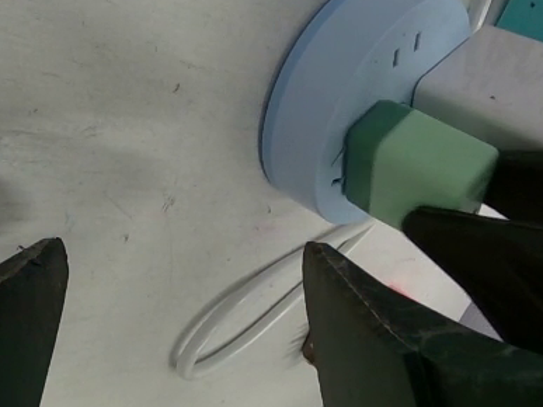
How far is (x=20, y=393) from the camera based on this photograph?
0.357ft

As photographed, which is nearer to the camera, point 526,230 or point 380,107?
point 526,230

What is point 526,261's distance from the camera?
6.85 inches

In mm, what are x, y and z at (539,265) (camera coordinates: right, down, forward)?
(78, 18, 171)

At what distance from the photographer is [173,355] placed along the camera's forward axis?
258 millimetres

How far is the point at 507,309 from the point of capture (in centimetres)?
19.3

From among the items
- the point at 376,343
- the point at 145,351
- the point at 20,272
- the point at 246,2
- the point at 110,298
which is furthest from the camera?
the point at 145,351

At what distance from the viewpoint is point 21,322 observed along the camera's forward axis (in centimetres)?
10.9

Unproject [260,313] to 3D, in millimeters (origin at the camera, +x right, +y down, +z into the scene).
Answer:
(-7, 60, 303)

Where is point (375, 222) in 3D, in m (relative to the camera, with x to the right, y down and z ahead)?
(0.064, 0.012, 0.359)

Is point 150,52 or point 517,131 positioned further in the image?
point 517,131

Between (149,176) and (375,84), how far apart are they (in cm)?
8.9

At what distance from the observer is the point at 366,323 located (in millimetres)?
94

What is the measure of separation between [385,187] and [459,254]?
0.116 ft

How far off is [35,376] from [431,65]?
0.620ft

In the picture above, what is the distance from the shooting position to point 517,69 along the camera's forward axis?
22.9 centimetres

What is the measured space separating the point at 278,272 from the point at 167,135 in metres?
0.13

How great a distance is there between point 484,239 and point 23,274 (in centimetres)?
13.8

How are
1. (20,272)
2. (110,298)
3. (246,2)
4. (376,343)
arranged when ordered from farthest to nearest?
(110,298) > (246,2) > (20,272) > (376,343)

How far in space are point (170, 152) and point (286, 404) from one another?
0.29 meters

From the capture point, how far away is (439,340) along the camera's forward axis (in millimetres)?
84

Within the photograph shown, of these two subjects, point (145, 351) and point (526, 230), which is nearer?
point (526, 230)

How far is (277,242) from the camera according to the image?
0.899 ft
